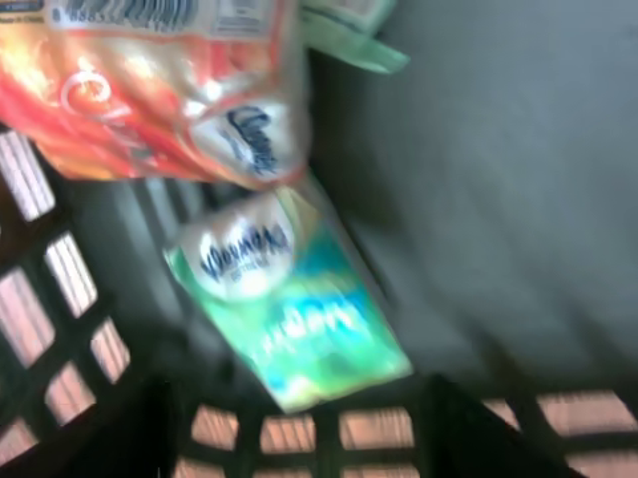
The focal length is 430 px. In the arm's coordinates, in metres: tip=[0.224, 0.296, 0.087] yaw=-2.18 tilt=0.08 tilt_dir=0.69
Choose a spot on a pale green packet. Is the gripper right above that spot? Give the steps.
Pale green packet: at (263, 260)
Spot straight below the gripper: (302, 296)
Error right in the picture ≈ -0.012 m
Error up in the picture ≈ 0.011 m
Picture right, in the arm's axes = (cos(yaw), sin(yaw)) = (cos(-2.18), sin(-2.18)) = (-0.572, -0.820)
Picture up, in the arm's axes = (-sin(yaw), cos(yaw)) = (0.820, -0.572)
Move = error right × picture right + error up × picture up = -0.012 × (-0.572, -0.820) + 0.011 × (0.820, -0.572) = (0.016, 0.004) m
New position = tip + move = (0.224, 0.296) + (0.016, 0.004) = (0.240, 0.300) m
Distance to move = √(0.016² + 0.004²) = 0.016 m
Lined up (within 0.02 m)? 0.016 < 0.02, so yes
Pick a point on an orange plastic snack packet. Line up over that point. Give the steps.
Orange plastic snack packet: at (149, 86)
Spot straight below the gripper: (302, 296)
Error right in the picture ≈ -0.031 m
Error up in the picture ≈ 0.062 m
Picture right, in the arm's axes = (cos(yaw), sin(yaw)) = (cos(-2.18), sin(-2.18)) = (-0.572, -0.820)
Picture up, in the arm's axes = (-sin(yaw), cos(yaw)) = (0.820, -0.572)
Move = error right × picture right + error up × picture up = -0.031 × (-0.572, -0.820) + 0.062 × (0.820, -0.572) = (0.069, -0.010) m
New position = tip + move = (0.224, 0.296) + (0.069, -0.010) = (0.293, 0.286) m
Distance to move = √(0.069² + (-0.010)²) = 0.070 m
Lined up to begin with (within 0.02 m)? 0.070 ≥ 0.02, so no
